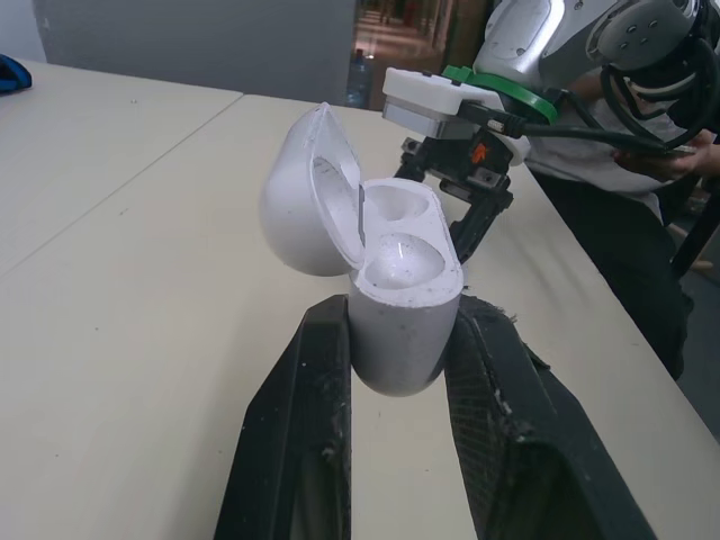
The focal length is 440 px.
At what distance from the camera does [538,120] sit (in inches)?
10.48

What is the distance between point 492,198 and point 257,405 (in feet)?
0.785

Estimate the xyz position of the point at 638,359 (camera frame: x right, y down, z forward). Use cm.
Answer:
(17.5, 5.7, 28.0)

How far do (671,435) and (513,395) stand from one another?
0.760ft

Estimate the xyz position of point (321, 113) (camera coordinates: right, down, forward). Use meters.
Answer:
(-0.008, -0.033, 0.092)

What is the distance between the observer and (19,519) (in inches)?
6.23

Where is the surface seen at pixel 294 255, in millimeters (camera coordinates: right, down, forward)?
(-12, -2, 79)

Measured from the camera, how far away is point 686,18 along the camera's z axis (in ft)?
0.836

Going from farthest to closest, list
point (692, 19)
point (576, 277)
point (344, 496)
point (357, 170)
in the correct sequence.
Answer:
point (576, 277)
point (692, 19)
point (357, 170)
point (344, 496)

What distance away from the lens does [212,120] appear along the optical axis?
0.558 metres

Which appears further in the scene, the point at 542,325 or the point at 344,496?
the point at 542,325

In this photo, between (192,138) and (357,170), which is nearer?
(357,170)

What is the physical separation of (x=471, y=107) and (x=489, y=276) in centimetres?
13.9

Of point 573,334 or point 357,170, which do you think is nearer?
point 357,170

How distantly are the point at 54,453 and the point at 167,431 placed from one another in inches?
1.67

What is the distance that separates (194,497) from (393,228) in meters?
0.147

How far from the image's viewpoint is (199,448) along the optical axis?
7.47 inches

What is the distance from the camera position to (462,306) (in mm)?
83

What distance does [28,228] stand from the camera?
0.305m

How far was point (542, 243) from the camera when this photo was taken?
0.392 metres

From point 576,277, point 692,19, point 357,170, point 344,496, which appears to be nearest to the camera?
point 344,496

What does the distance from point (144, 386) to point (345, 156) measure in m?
0.173

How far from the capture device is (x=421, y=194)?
0.101 metres
